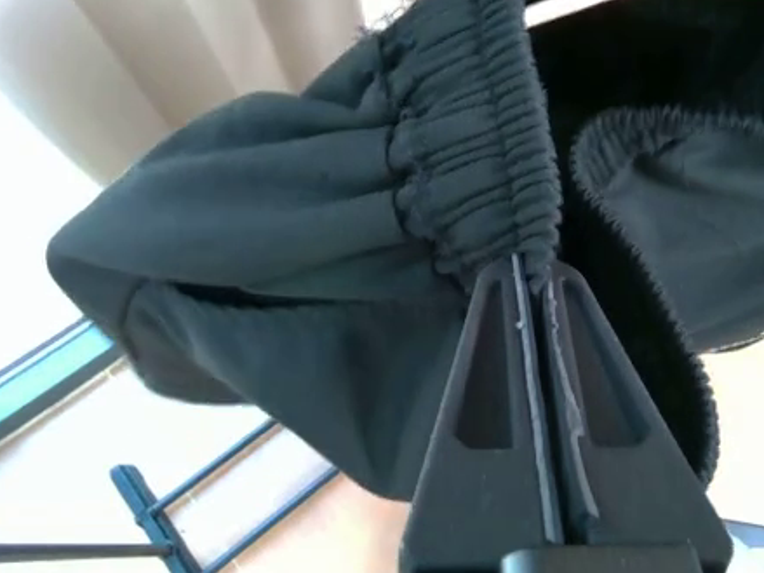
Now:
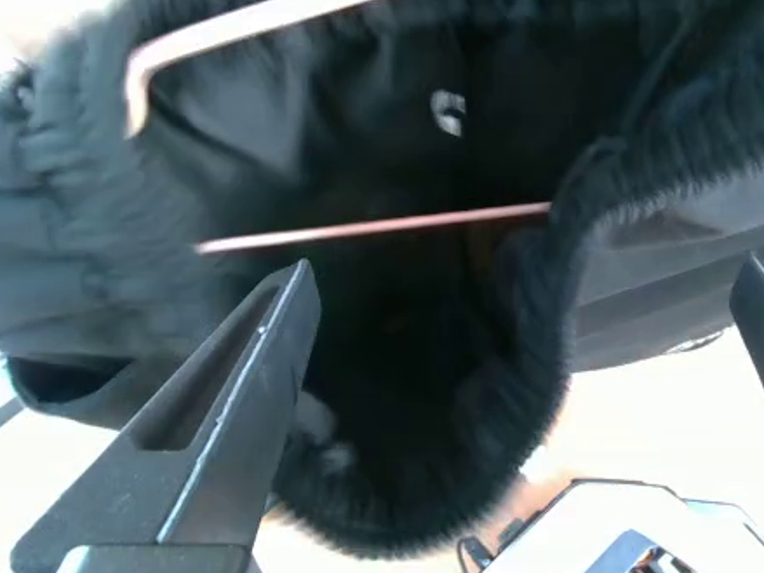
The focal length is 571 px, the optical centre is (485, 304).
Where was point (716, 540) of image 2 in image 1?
[749, 562]
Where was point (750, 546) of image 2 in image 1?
out of view
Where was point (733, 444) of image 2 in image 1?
out of view
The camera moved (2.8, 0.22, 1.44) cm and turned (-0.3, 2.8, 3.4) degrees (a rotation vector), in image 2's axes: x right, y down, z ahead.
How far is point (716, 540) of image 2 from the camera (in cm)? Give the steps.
Same point in image 1: (749, 562)
Lens distortion: small
Without the rotation = (749, 562) rotated by (0.3, -2.8, -3.4) degrees = (730, 538)
Disparity in x = 730 − 716 = 14 px
Pixels from centre = 730 − 485 = 245 px
Depth = (focal length × move right − pixels from centre × move ahead) ÷ disparity = (571 × 2.8 − 245 × 1.44) ÷ 14 = (1598.8 − 352.8) ÷ 14 = 1246 ÷ 14 = 89.0 cm
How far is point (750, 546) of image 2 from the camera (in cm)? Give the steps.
Same point in image 1: out of view, so can't triangulate
Depth by eye ≈ 91.7 cm
